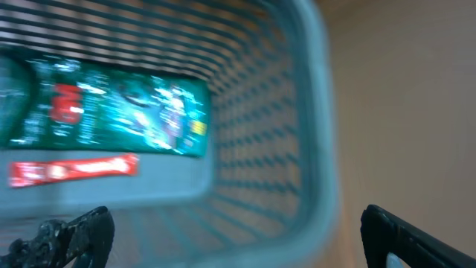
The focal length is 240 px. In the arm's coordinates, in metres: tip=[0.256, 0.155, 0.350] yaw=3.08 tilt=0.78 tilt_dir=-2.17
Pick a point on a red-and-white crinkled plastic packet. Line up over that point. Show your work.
Red-and-white crinkled plastic packet: pixel (30, 173)
Going straight down, the gripper lands at: (145, 191)
Offset right in the image ≈ -0.150 m
Offset up in the image ≈ 0.024 m
Image right, in the arm's axes = (cos(yaw), sin(yaw)) = (cos(3.08), sin(3.08)) = (-0.998, 0.062)
Image up, in the arm's axes = (-sin(yaw), cos(yaw)) = (-0.062, -0.998)
Move = offset right × image right + offset up × image up = -0.150 × (-0.998, 0.062) + 0.024 × (-0.062, -0.998) = (0.148, -0.033) m
Target = tip + move = (0.256, 0.155) + (0.148, -0.033) = (0.404, 0.122) m
Length of the move = √(0.148² + (-0.033)²) = 0.152 m
Lined up before moving (within 0.02 m)? 0.152 ≥ 0.02, so no
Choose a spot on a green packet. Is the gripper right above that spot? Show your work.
Green packet: pixel (105, 108)
Going straight down, the gripper lands at: (145, 191)
Offset right in the image ≈ -0.069 m
Offset up in the image ≈ 0.126 m
Image right, in the arm's axes = (cos(yaw), sin(yaw)) = (cos(3.08), sin(3.08)) = (-0.998, 0.062)
Image up, in the arm's axes = (-sin(yaw), cos(yaw)) = (-0.062, -0.998)
Move = offset right × image right + offset up × image up = -0.069 × (-0.998, 0.062) + 0.126 × (-0.062, -0.998) = (0.061, -0.130) m
Target = tip + move = (0.256, 0.155) + (0.061, -0.130) = (0.317, 0.025) m
Length of the move = √(0.061² + (-0.130)²) = 0.144 m
Lined up (within 0.02 m)? 0.144 ≥ 0.02, so no
